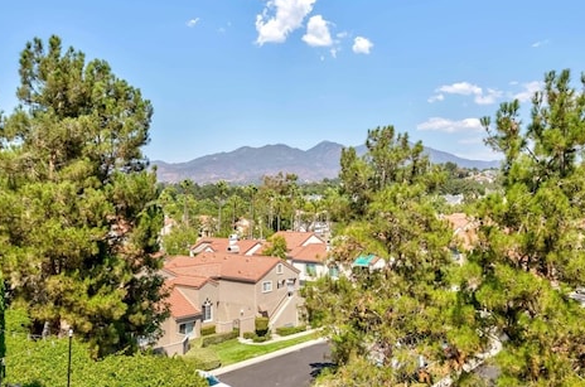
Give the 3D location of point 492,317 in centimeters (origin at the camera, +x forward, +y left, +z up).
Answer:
(852, -365, -226)

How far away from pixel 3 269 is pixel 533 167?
1542 cm

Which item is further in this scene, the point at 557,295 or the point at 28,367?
the point at 28,367

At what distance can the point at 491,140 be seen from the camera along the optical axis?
934cm

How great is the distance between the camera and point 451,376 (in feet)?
33.5

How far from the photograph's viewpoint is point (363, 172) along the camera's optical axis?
51.3ft

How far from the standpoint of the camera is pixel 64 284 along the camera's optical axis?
48.4 ft

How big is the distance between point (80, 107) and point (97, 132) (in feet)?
4.76

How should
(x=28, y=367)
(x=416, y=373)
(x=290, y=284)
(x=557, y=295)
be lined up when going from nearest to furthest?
(x=557, y=295) → (x=28, y=367) → (x=416, y=373) → (x=290, y=284)

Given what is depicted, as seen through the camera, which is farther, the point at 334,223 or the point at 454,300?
the point at 334,223

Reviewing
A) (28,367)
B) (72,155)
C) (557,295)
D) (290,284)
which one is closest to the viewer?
(557,295)

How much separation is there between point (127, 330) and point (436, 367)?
11121mm

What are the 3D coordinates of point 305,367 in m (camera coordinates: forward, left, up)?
(28.01, -0.79, -10.52)

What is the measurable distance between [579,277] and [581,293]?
0.35 meters

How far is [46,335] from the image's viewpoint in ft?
50.4

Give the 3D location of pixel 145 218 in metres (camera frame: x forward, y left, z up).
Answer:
(16.40, 5.23, -0.90)

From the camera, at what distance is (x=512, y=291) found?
7996 millimetres

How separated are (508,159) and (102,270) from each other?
12.9 m

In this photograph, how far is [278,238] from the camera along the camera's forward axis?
162ft

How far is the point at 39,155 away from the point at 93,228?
3302 mm

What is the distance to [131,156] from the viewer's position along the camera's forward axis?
17.2 m

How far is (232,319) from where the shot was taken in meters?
36.0

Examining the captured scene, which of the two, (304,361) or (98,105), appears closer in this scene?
(98,105)
